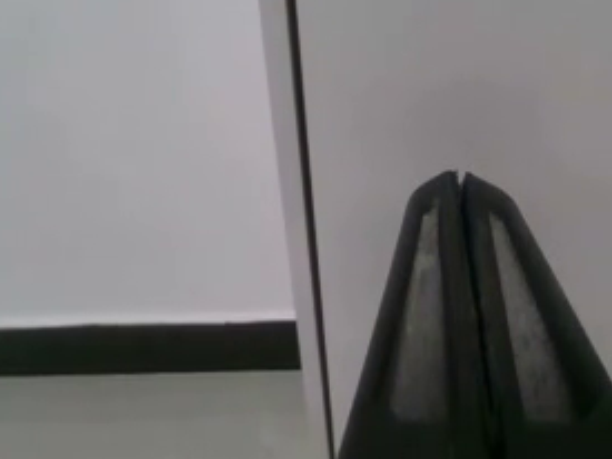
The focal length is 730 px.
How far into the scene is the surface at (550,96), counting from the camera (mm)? 270 mm
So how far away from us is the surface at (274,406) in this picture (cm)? 77.7 cm
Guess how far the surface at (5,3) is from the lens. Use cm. 57.0 cm
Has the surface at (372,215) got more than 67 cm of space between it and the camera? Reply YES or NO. NO
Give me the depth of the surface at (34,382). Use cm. 82.8 cm
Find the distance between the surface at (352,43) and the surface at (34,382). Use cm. 68.6 cm
